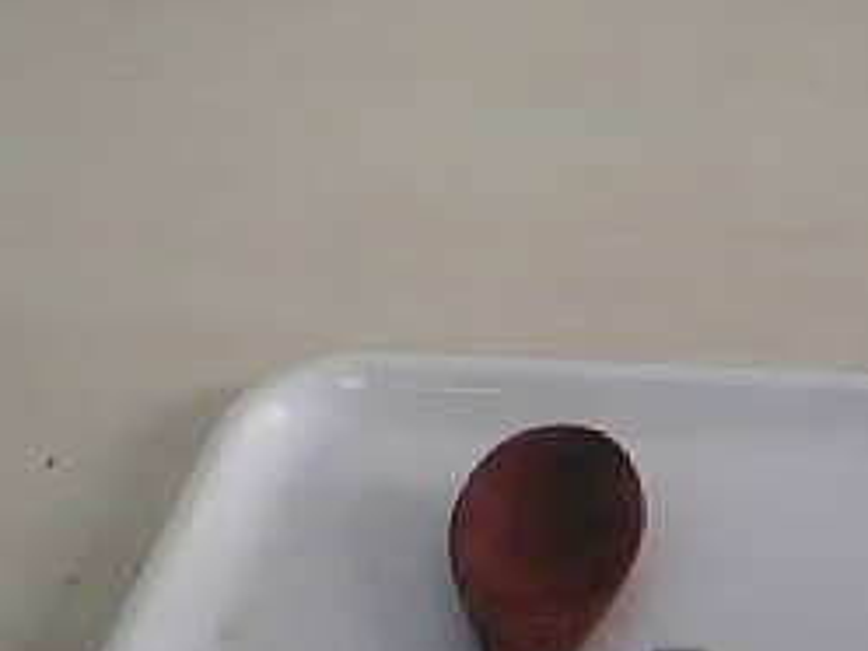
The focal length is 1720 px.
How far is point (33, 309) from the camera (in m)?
0.472
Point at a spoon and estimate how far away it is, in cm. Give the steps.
Pixel: (551, 512)
Opposite edges: (460, 588), (641, 534)
Size in the image = sqrt((641 - 460)^2 + (588 - 534)^2) = 189 px
Real size ≈ 4.0 cm
Depth = focal length * real size / size in the image = 1720 * 4.0 / 189 = 36.4 cm
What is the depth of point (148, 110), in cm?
55.9
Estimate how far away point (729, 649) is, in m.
0.365
